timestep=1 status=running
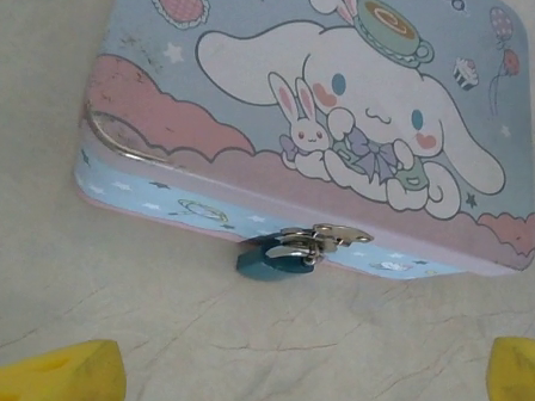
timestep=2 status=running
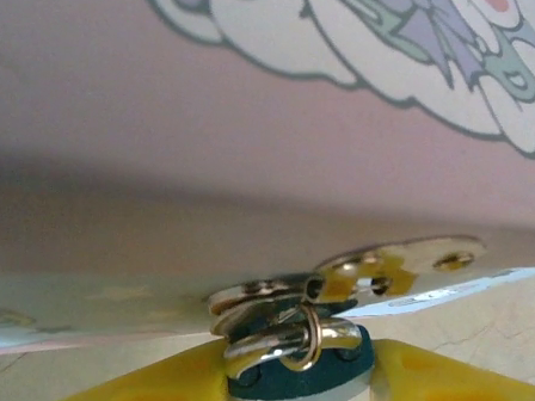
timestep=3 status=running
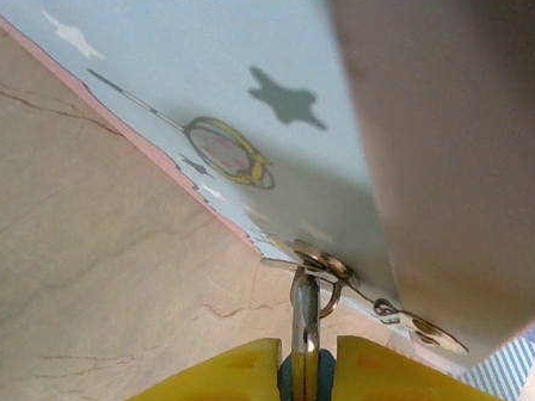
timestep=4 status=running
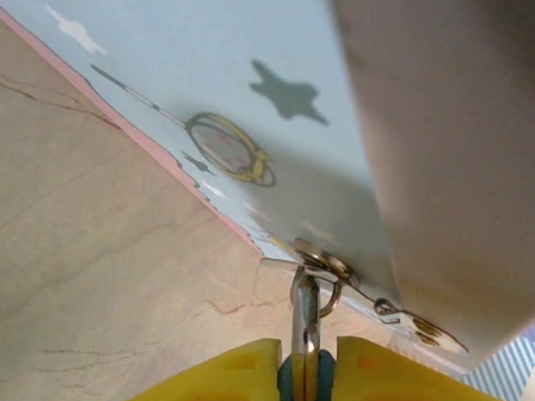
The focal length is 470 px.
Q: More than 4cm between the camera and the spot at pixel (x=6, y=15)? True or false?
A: true
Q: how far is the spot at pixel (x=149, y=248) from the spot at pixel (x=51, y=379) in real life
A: 3.4cm
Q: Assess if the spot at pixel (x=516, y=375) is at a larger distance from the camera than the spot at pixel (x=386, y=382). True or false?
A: true
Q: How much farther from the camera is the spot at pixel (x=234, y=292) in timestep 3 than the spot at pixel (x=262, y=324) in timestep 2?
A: 7.8cm
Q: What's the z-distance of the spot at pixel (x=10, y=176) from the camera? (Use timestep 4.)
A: 7.6cm
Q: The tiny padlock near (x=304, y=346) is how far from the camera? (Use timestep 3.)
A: 8.1cm
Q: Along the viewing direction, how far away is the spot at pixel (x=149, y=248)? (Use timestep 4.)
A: 11.2cm
